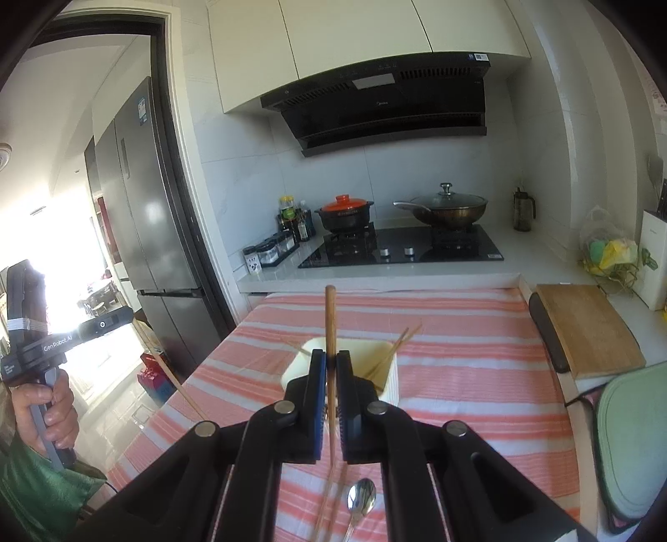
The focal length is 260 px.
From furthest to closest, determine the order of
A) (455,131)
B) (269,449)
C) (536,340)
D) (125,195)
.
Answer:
(125,195) → (455,131) → (536,340) → (269,449)

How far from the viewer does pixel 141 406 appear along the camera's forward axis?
1768 millimetres

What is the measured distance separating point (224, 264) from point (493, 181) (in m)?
1.251

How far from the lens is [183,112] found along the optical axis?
66.1 centimetres

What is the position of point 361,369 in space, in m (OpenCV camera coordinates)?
(0.053, 0.135, 0.410)

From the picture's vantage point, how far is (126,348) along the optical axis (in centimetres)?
278.0

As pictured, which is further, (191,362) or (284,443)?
(191,362)

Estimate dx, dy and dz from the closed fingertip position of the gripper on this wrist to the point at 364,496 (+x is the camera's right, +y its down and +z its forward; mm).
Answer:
(47, 249, 135)

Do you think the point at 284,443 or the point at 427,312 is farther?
the point at 427,312

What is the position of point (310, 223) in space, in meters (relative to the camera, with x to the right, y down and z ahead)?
(-0.098, -0.346, 1.338)

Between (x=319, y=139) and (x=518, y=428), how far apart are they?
1272mm

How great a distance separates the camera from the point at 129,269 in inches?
50.27

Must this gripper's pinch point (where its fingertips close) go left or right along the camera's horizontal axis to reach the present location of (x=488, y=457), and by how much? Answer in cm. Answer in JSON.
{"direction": "right", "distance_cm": 4.6}

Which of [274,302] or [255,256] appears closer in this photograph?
[274,302]

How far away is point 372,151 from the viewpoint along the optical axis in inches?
43.63

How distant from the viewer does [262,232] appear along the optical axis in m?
1.165

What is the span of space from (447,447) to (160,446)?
0.590 meters

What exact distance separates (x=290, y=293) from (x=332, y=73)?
2.735ft

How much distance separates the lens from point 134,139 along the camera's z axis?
779 millimetres

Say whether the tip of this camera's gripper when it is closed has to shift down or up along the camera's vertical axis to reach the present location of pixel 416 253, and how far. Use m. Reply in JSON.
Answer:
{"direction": "up", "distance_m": 0.162}

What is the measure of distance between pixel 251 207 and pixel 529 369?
3.825 feet

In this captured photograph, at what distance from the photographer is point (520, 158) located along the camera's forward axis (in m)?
0.827

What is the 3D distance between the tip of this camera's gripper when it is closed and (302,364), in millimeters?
303

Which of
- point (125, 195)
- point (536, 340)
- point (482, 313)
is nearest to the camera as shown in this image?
point (536, 340)

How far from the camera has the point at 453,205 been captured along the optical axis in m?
0.765

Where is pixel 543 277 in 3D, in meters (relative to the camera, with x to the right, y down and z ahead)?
(0.613, -0.032, 0.542)

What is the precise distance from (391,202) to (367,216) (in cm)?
28.1
